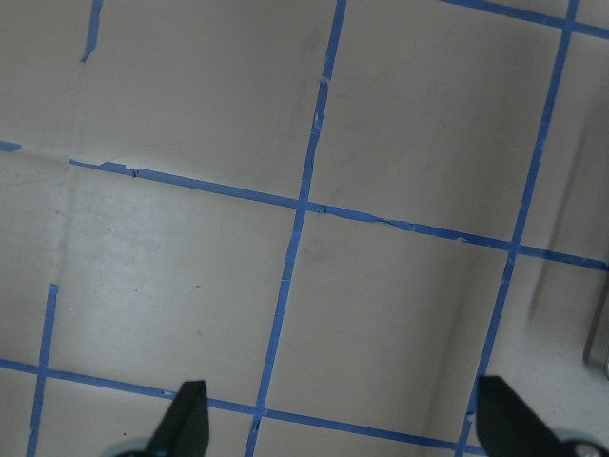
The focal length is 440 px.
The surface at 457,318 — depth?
0.488 m

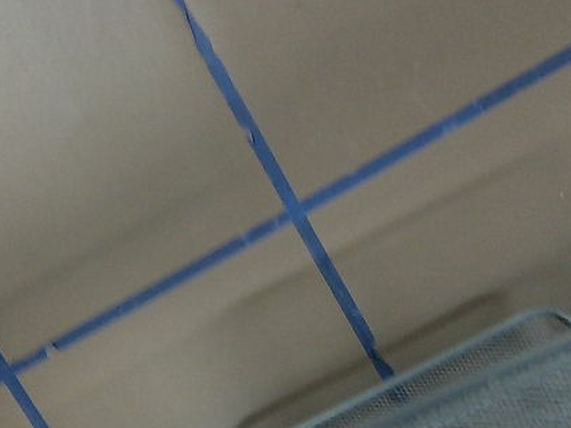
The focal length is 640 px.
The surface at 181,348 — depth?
0.445 m

